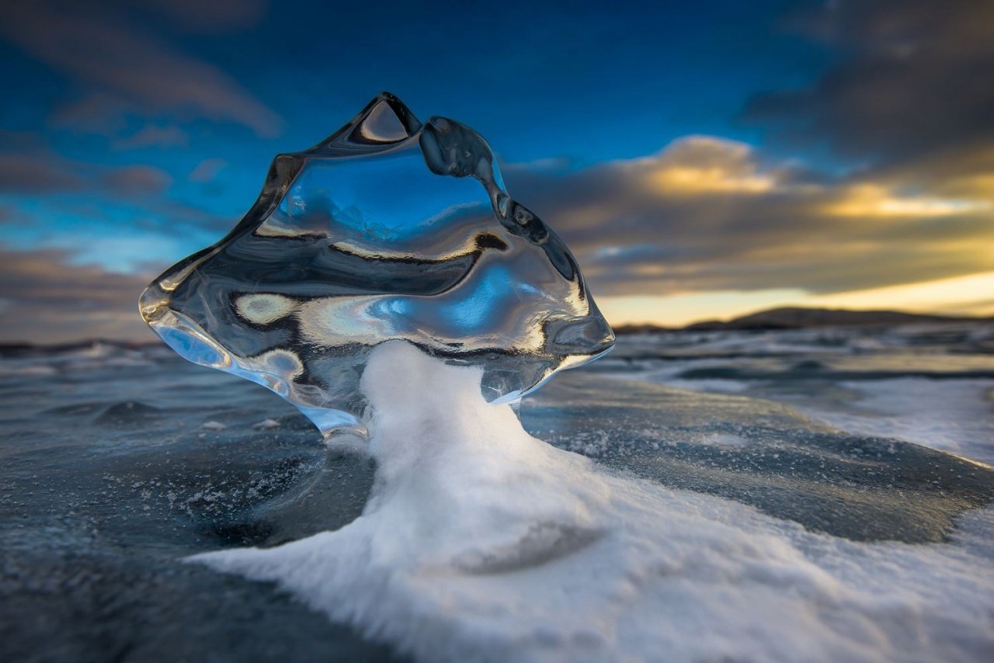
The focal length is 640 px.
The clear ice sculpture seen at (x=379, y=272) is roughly 0.29 meters across.
